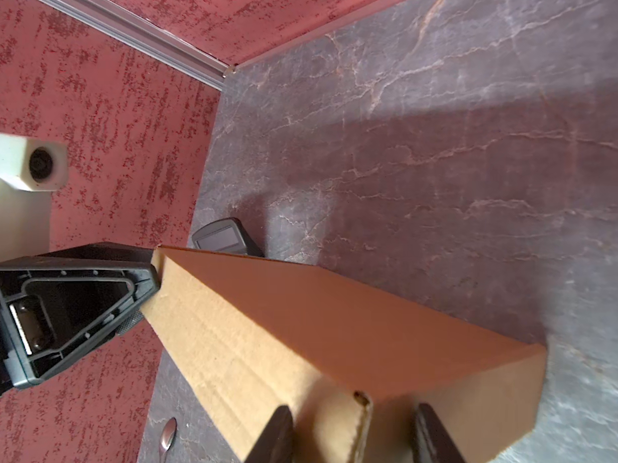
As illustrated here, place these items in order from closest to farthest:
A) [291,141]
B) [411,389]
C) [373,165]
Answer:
1. [411,389]
2. [373,165]
3. [291,141]

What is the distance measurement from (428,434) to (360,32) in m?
0.344

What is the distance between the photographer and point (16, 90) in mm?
518

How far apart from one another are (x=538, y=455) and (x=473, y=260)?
101 millimetres

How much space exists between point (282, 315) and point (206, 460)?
386 millimetres

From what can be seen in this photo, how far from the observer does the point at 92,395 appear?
0.621 m

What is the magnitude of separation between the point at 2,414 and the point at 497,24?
77.0 cm

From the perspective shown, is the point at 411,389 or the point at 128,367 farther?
the point at 128,367

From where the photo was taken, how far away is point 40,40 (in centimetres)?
52.5

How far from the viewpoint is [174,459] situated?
49.8 cm

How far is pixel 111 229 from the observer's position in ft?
1.978

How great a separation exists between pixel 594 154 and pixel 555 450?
14.4cm

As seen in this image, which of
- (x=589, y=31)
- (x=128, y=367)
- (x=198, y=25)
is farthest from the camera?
(x=128, y=367)

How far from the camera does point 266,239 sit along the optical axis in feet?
1.330

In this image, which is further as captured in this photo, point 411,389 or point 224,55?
point 224,55

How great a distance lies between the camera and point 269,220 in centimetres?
40.8

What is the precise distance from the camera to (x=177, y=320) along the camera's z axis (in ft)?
0.597

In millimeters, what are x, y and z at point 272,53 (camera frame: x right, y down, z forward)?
(-46, -230, 478)

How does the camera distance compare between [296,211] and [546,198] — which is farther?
[296,211]

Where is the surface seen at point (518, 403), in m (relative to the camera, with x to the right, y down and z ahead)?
(0.094, 0.071, 0.140)

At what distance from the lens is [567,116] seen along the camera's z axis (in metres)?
0.174

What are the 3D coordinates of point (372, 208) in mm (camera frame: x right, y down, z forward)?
(55, -18, 281)

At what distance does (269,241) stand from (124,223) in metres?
0.337
